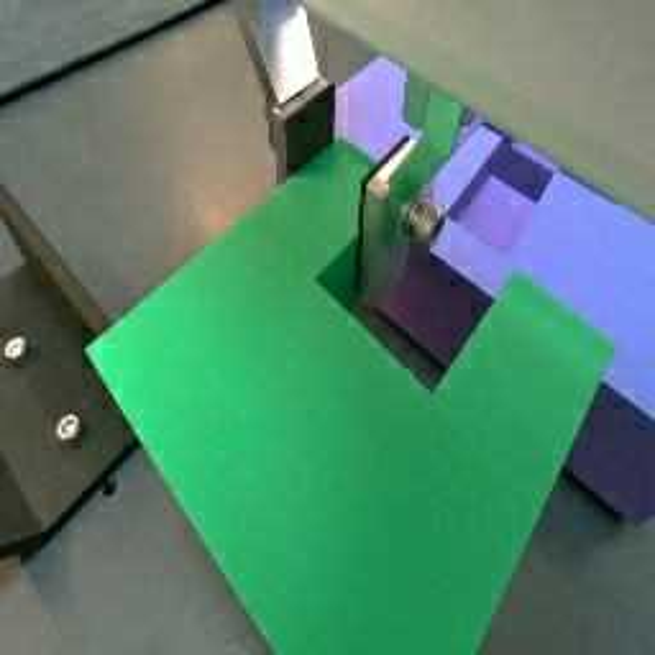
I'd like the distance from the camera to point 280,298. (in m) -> 0.114 meters.
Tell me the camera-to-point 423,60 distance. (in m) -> 0.067 meters.
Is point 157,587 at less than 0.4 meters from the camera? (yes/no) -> Yes.
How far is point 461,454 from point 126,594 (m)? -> 0.147 meters.
